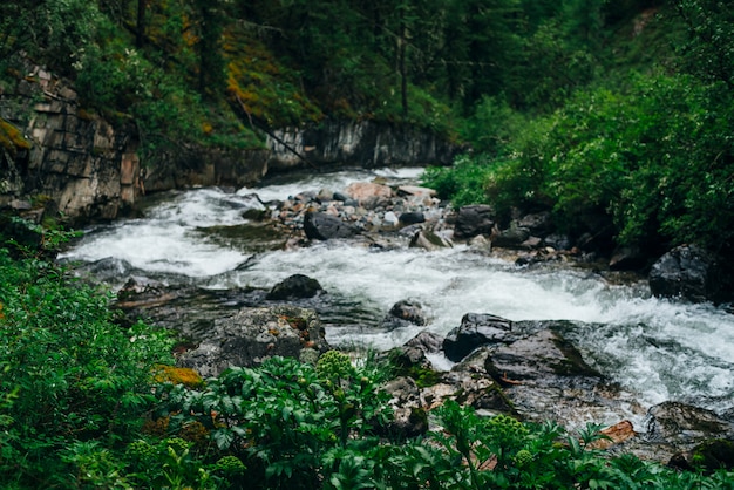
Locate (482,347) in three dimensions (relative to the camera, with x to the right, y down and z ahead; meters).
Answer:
(1.75, 1.56, 9.53)

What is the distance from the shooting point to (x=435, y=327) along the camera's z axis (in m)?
10.9

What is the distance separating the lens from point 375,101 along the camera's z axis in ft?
112

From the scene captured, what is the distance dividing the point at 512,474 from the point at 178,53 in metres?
24.9

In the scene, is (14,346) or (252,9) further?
(252,9)

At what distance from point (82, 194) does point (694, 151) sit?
1430 cm

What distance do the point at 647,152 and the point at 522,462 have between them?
41.6 ft

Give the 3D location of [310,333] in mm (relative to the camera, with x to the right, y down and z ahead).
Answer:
(-766, 1192, 8445)

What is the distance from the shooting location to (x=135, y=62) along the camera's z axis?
19.0m

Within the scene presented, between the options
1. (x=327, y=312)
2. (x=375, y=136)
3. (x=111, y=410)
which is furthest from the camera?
(x=375, y=136)

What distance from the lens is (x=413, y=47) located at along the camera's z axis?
1465 inches

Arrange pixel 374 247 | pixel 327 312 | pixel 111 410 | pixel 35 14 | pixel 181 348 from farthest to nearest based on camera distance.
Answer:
pixel 374 247
pixel 35 14
pixel 327 312
pixel 181 348
pixel 111 410

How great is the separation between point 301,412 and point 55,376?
149 cm

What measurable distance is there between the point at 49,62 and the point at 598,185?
13.9 m

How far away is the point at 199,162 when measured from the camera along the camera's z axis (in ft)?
72.2

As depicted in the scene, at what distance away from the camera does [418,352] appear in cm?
884

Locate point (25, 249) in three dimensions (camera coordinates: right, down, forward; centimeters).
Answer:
(-320, 4, 587)

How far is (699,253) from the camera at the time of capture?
11.5 metres

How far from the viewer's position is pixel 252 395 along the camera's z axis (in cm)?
418

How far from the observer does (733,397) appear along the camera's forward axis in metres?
7.82

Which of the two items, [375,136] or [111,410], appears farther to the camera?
[375,136]

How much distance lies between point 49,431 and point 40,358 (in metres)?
0.47

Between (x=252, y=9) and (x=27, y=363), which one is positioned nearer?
(x=27, y=363)
